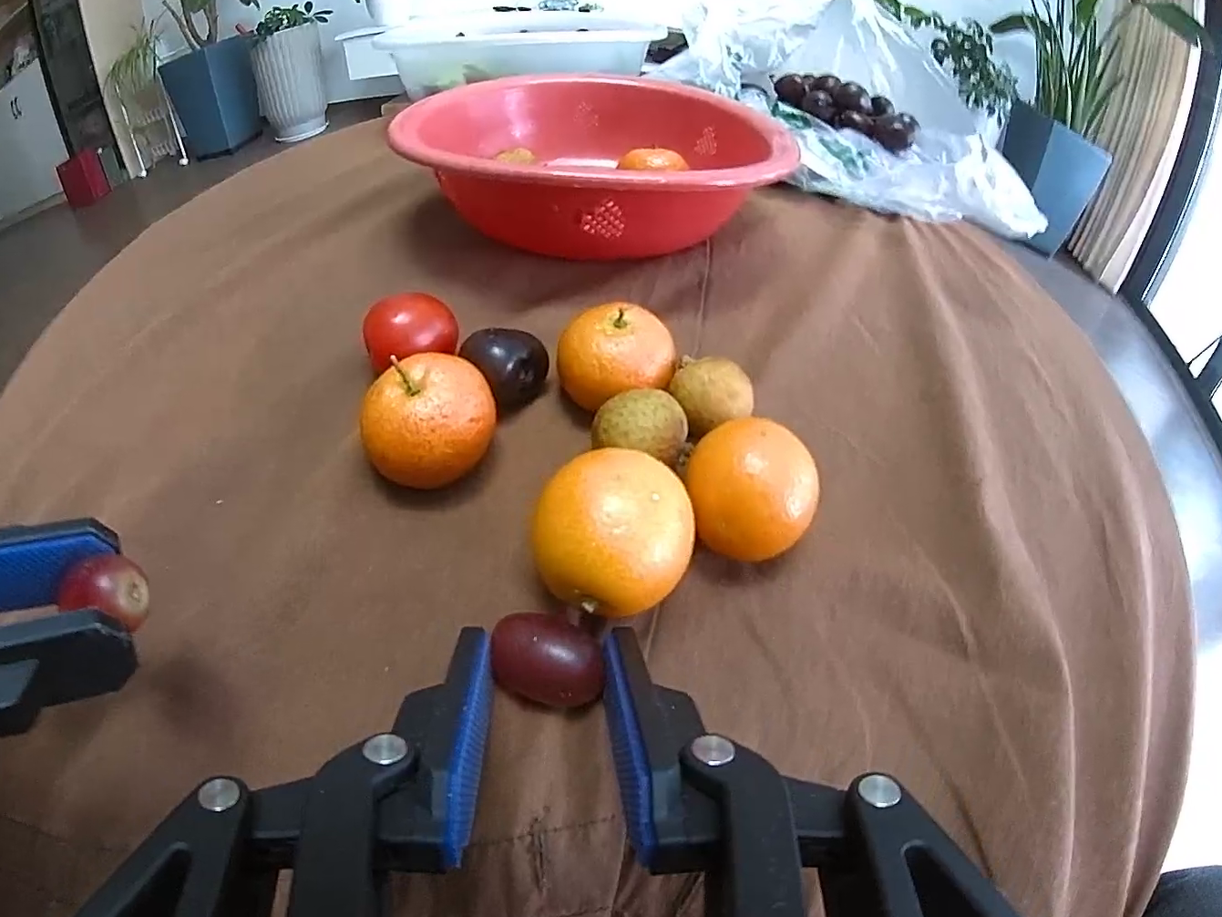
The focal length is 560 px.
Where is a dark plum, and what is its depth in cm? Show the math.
Location: (508, 363)
Edges: (486, 328), (536, 397)
Span in pixels = sqrt((536 - 486)^2 + (397 - 328)^2) = 85 px
Physical span: about 2.5 cm
Distance from the camera = focal length * physical span / span in pixels = 560 * 2.5 / 85 = 16.5 cm
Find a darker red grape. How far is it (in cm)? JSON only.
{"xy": [549, 659], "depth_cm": 10.6}
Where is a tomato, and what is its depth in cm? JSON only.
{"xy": [410, 326], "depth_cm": 14.8}
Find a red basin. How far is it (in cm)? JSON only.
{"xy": [596, 223], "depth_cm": 18.1}
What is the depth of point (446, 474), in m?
0.14
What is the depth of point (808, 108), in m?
0.28
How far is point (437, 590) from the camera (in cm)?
13.0
